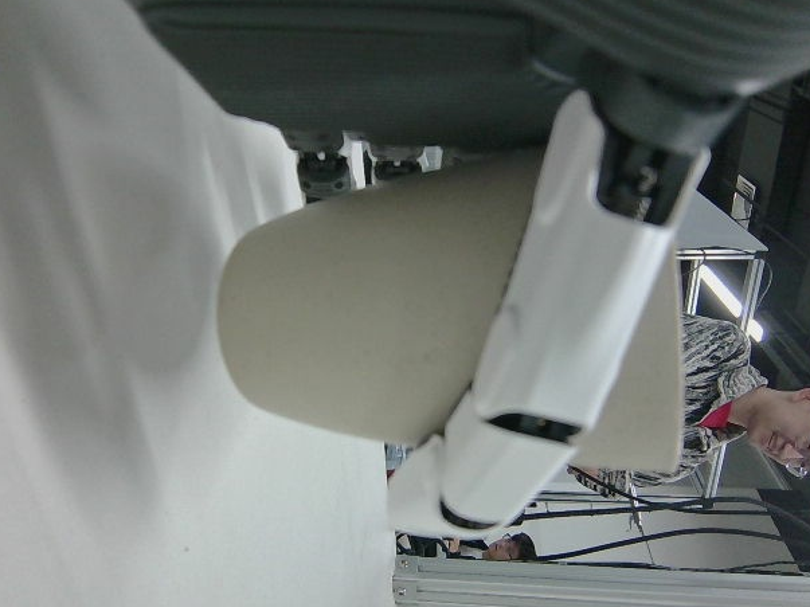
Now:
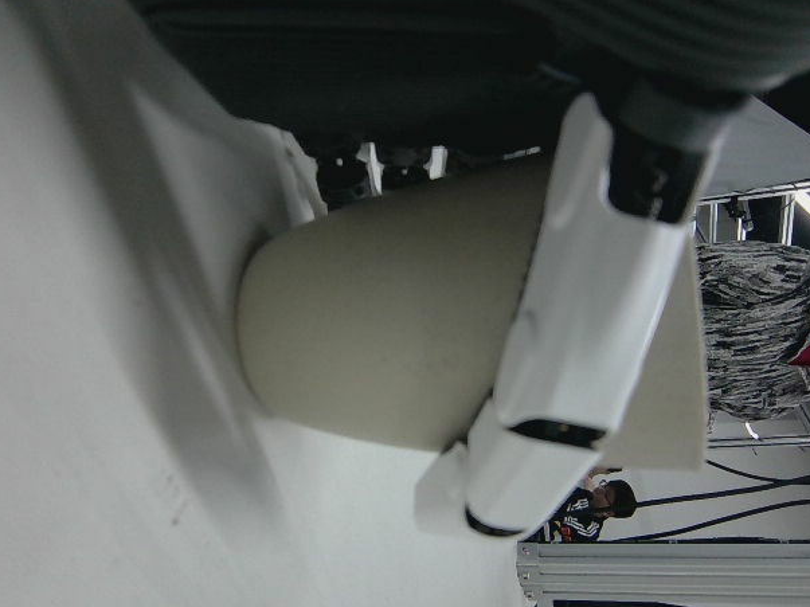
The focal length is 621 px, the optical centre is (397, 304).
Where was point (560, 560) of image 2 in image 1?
[442, 576]
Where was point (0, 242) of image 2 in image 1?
out of view
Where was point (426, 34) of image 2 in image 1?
on the gripper
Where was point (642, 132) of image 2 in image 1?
on the gripper
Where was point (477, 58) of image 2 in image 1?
on the gripper
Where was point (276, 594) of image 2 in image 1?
out of view
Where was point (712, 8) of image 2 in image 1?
on the gripper
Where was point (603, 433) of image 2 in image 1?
on the gripper
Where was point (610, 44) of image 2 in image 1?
on the gripper
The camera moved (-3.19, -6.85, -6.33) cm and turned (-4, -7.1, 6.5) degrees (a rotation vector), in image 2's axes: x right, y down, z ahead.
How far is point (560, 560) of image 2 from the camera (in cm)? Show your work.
In image 1: (442, 576)
Lens distortion: small
With the camera's turn undone = (442, 576) rotated by (4, 7.1, -6.5) degrees = (546, 520)
Parallax in y = 520 - 560 = -40 px
Pixels from centre = 520 - 304 = 216 px
Depth = (focal length * move down - pixels from centre * move ahead) / parallax = (621 * (-6.85) - 216 * (-6.33)) / (-40) = (-4253.85 - (-1367.28)) / (-40) = -2886.57 / (-40) = 72.2 cm
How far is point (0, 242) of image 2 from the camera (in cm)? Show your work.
In image 1: out of view, so can't triangulate
Depth by eye ≈ 9.4 cm
